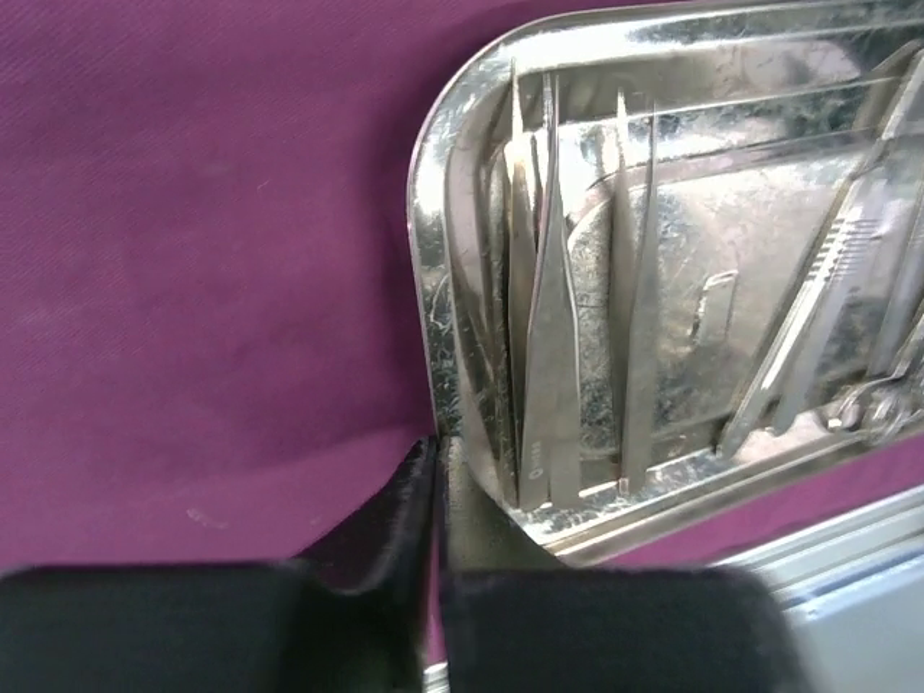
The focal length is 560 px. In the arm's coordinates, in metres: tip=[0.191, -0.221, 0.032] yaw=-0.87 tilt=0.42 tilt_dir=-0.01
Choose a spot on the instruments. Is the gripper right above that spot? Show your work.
Instruments: at (549, 289)
Where the gripper would land: (424, 403)
Error right in the picture ~ 0.032 m
Error up in the picture ~ 0.035 m
Picture right, in the arm's axes = (cos(yaw), sin(yaw)) = (cos(-0.87), sin(-0.87)) = (0.645, -0.764)
Picture up, in the arm's axes = (-sin(yaw), cos(yaw)) = (0.764, 0.645)
Move = error right * picture right + error up * picture up = 0.032 * (0.645, -0.764) + 0.035 * (0.764, 0.645) = (0.047, -0.002) m
Target = tip + move = (0.191, -0.221) + (0.047, -0.002) = (0.238, -0.223) m
Length of the move = sqrt(0.047**2 + (-0.002)**2) = 0.047 m
Lined up (within 0.02 m)? 0.047 >= 0.02, so no
